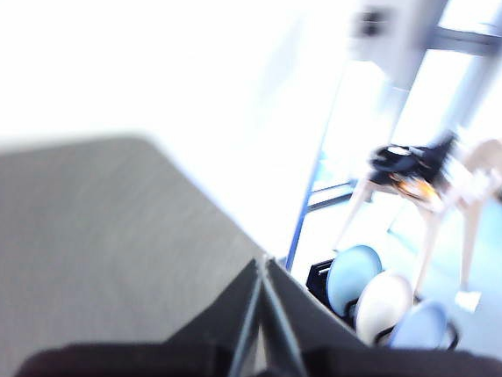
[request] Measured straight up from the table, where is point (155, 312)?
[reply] About 0.0 centimetres
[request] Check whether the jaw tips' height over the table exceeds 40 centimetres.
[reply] No
